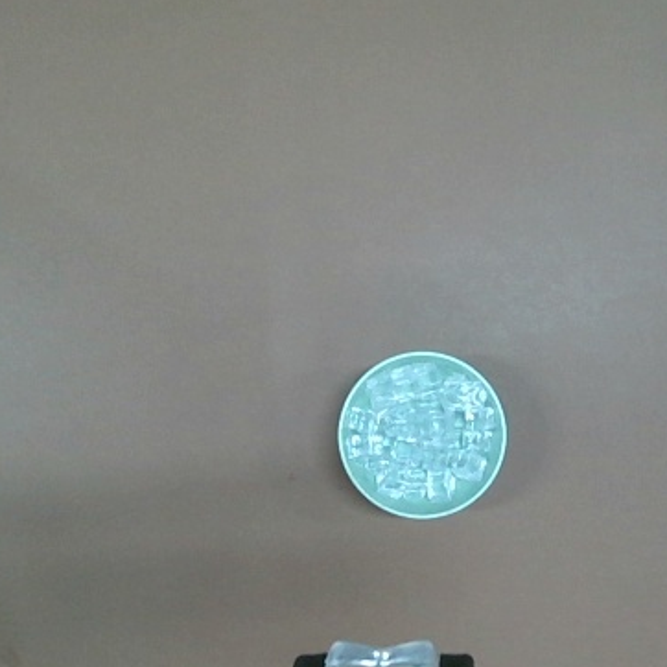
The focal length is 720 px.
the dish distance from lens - 57.2 cm
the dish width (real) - 13.5 cm
